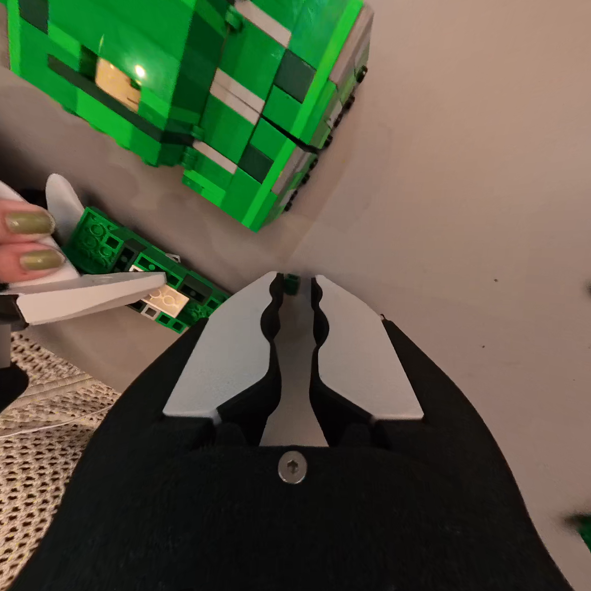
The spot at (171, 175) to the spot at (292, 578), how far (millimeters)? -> 162
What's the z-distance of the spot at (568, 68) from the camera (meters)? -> 0.09
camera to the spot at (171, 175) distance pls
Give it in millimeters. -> 137
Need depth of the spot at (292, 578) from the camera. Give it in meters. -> 0.04
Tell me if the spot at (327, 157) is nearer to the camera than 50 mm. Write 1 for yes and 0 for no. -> 0
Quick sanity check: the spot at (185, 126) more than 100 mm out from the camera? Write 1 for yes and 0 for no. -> 0
